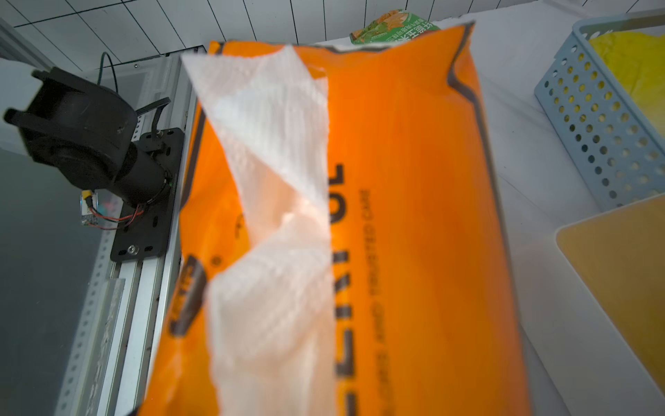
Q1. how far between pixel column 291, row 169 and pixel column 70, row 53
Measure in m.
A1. 0.688 m.

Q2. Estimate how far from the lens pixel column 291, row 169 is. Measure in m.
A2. 0.057 m.

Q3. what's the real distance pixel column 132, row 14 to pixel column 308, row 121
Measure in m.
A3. 0.580 m.

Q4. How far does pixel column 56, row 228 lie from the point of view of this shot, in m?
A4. 0.339 m.

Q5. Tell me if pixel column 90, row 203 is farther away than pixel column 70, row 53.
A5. No.

